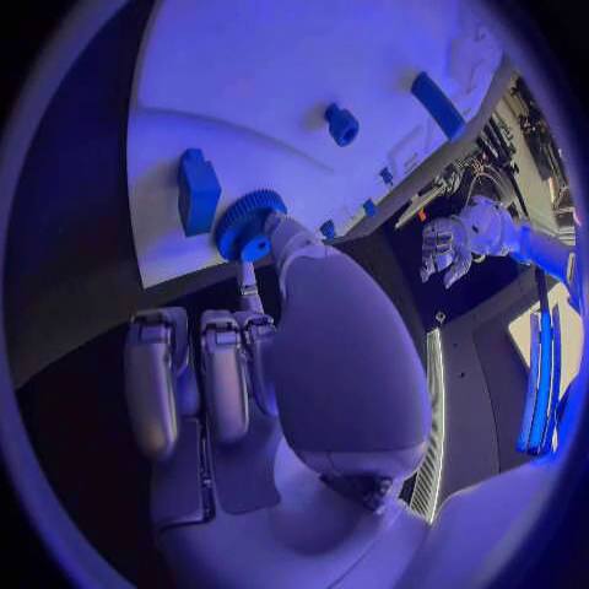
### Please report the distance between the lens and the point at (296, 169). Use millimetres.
Around 103 mm

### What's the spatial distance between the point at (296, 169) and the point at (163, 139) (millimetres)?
Around 84 mm

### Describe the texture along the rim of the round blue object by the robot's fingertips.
Ridged with small teeth

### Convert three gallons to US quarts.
12 quarts

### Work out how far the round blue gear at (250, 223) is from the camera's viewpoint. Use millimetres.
Around 110 mm

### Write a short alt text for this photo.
Robot hand gripping a blue gear

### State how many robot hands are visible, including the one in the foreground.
There are two robot hands visible.

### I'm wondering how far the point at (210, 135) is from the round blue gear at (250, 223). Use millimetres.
Around 60 mm

